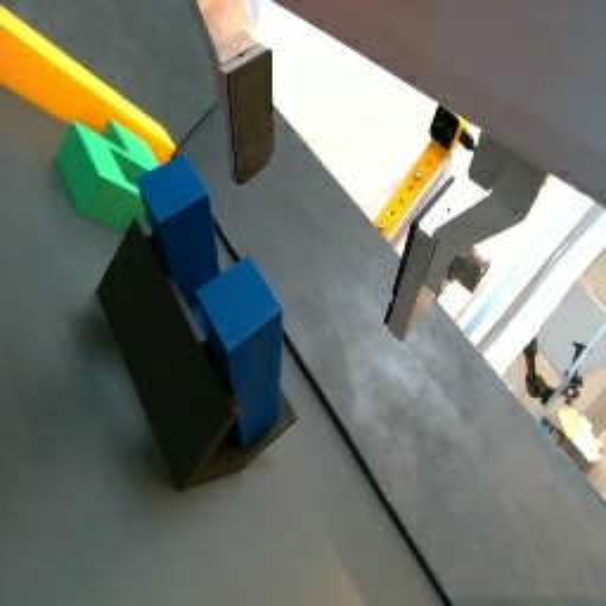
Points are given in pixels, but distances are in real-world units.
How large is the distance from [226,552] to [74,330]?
0.410ft

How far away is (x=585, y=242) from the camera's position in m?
0.483

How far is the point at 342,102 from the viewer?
2.187ft

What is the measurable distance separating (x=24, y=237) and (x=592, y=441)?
175.64 inches

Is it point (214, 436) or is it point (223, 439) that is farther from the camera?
point (223, 439)

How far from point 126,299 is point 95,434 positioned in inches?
2.74

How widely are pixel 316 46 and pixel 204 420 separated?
65.1 cm

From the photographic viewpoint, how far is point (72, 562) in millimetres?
137

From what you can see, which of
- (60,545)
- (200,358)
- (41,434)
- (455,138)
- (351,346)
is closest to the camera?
(60,545)

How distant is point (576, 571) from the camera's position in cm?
35.7

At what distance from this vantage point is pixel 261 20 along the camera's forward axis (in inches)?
29.48

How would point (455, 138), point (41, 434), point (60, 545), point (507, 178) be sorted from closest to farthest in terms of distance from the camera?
point (507, 178) < point (60, 545) < point (41, 434) < point (455, 138)

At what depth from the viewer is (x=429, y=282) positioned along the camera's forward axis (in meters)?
0.107

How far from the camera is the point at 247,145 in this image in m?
0.151

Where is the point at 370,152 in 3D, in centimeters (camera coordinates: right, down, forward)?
(12.9, -19.9, 64.2)

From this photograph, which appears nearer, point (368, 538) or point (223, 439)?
point (223, 439)

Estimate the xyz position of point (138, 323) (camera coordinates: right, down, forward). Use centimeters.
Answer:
(-9.3, 0.8, 21.9)

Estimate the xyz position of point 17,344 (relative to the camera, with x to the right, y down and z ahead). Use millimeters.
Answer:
(-133, 14, 176)

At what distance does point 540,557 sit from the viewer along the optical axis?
359 mm

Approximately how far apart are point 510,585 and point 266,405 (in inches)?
11.49

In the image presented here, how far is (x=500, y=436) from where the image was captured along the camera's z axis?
412mm

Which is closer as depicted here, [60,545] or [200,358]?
[60,545]

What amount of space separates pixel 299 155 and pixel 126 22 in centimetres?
27.0
